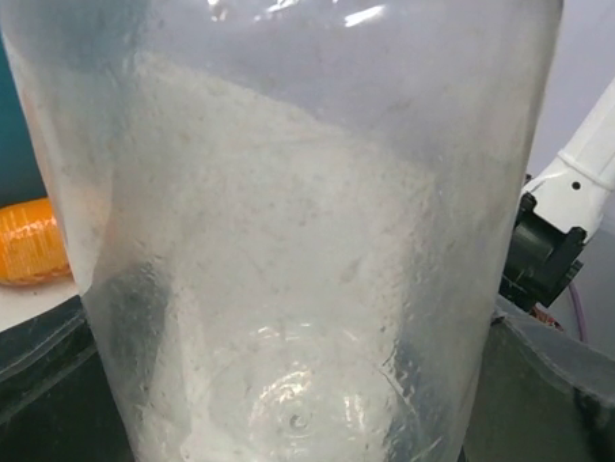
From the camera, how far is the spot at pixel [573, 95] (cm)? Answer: 72.7
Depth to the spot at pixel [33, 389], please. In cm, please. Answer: 8.4
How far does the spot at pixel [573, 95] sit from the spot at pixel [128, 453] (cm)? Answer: 74.4
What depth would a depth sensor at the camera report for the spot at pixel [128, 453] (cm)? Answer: 12.1
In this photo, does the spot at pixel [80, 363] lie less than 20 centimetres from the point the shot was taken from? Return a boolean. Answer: true
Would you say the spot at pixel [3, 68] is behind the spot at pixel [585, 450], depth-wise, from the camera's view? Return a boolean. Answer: true
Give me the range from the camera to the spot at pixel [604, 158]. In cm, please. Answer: 44.2
